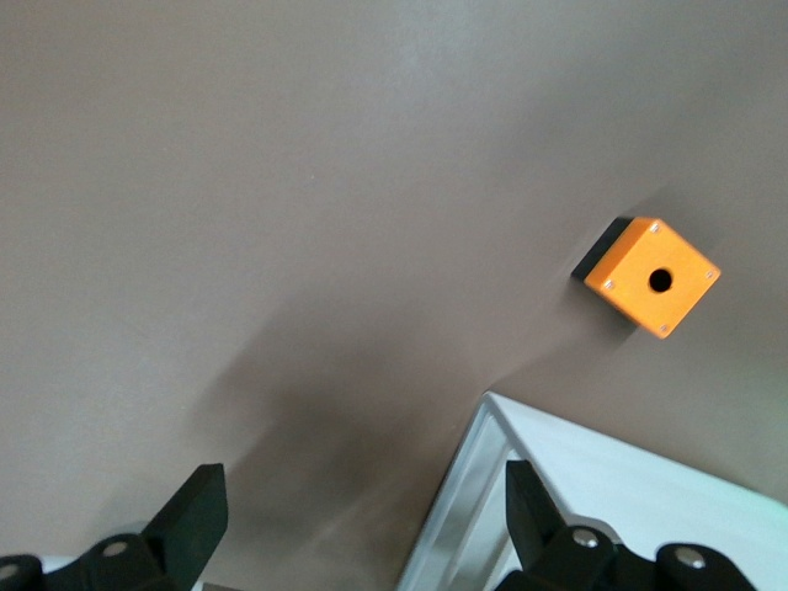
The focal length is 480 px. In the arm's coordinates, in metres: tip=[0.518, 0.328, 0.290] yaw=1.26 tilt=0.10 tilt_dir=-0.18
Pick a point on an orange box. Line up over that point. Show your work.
Orange box: at (647, 277)
Spot straight below the gripper: (378, 295)
Error right in the image ≈ 0.225 m
Error up in the image ≈ 0.024 m
Image right, in the arm's axes = (cos(yaw), sin(yaw)) = (cos(1.26), sin(1.26)) = (0.306, 0.952)
Image up, in the arm's axes = (-sin(yaw), cos(yaw)) = (-0.952, 0.306)
Move = error right × image right + error up × image up = 0.225 × (0.306, 0.952) + 0.024 × (-0.952, 0.306) = (0.046, 0.222) m
Goal = tip + move = (0.518, 0.328) + (0.046, 0.222) = (0.564, 0.550) m
Distance to move = √(0.046² + 0.222²) = 0.227 m
Lined up before the move (within 0.02 m)? 0.227 ≥ 0.02, so no
